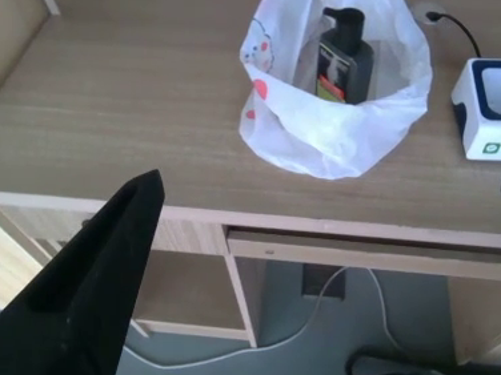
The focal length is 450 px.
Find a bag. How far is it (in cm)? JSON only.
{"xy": [324, 138], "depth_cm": 44.1}
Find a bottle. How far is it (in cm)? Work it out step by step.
Location: (345, 55)
Edge pixels: (319, 53), (372, 57)
Apparent size = √((372 - 319)² + (57 - 53)²) = 53 px
True size ≈ 5.9 cm
Depth = focal length · true size / apparent size = 450 · 5.9 / 53 = 50.1 cm
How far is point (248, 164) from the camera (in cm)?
50.3
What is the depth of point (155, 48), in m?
0.616
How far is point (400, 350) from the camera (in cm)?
105.1
